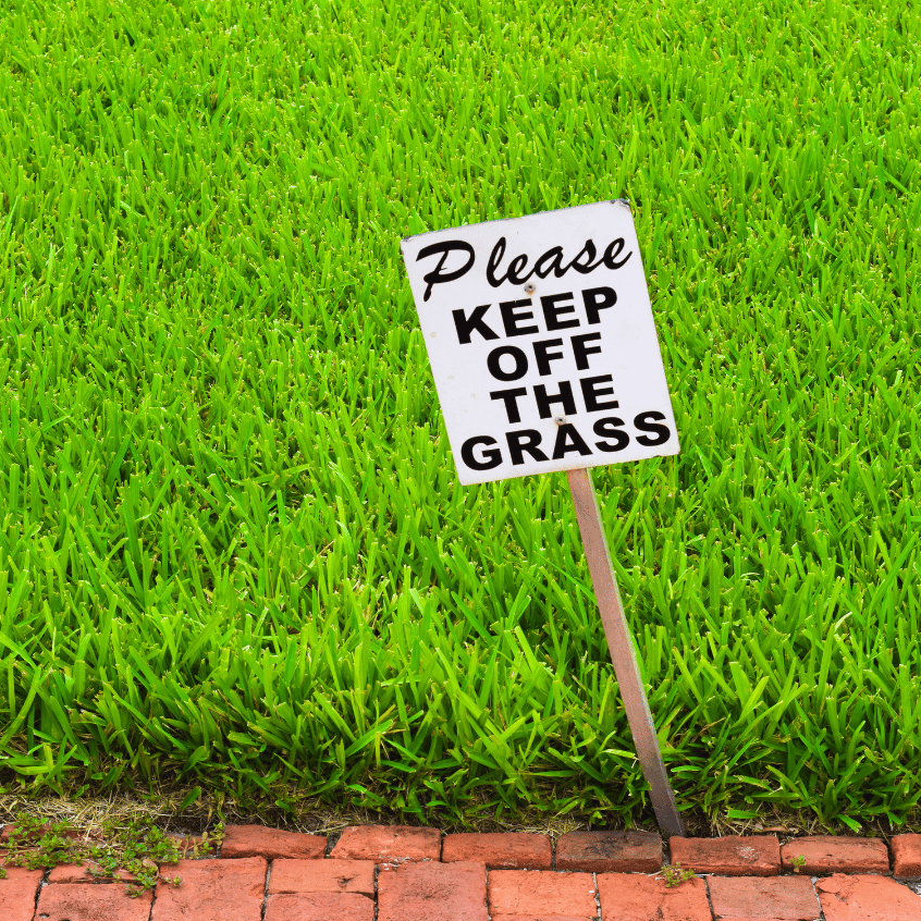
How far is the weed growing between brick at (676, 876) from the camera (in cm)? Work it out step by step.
Edge pixels: (665, 884), (693, 869)
Real size ≈ 6.1 cm
Size in pixels = √((693 − 665)² + (884 − 869)²) = 32 px
Focal length ≈ 1190 px
Depth = focal length × real size / size in pixels = 1190 × 6.1 / 32 = 226.8 cm
